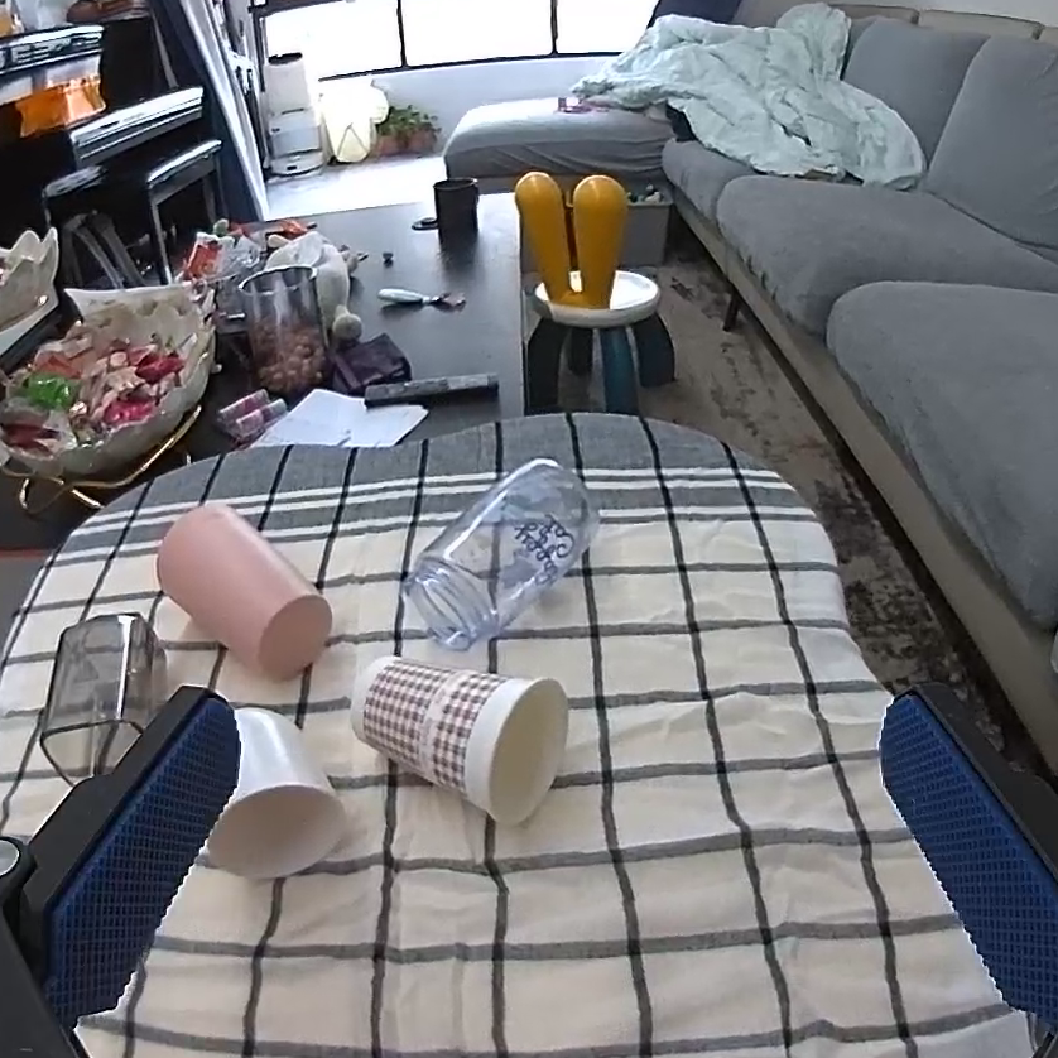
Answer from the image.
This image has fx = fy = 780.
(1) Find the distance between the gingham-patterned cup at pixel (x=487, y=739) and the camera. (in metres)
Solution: 0.320 metres
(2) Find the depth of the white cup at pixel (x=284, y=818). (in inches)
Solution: 12.1 inches
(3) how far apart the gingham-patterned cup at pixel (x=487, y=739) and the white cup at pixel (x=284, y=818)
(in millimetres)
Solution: 101 millimetres
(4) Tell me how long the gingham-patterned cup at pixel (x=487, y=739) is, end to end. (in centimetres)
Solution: 10.4 centimetres
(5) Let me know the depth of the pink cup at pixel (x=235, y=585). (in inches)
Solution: 16.4 inches
